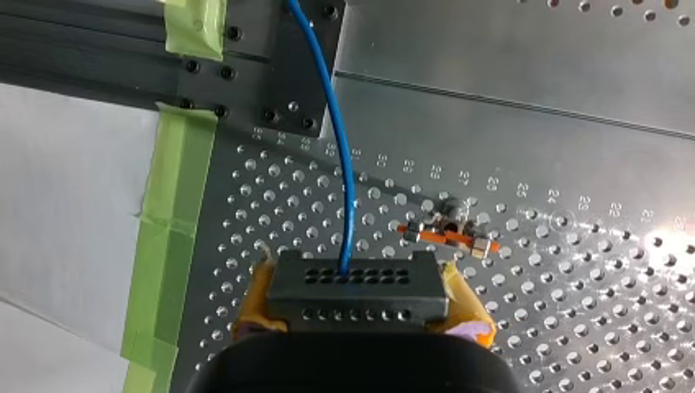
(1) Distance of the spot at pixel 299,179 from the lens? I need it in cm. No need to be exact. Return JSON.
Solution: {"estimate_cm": 38}
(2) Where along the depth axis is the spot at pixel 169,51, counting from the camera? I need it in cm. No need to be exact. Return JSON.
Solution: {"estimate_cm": 39}
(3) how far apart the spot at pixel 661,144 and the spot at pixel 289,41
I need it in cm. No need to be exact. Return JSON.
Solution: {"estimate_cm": 26}
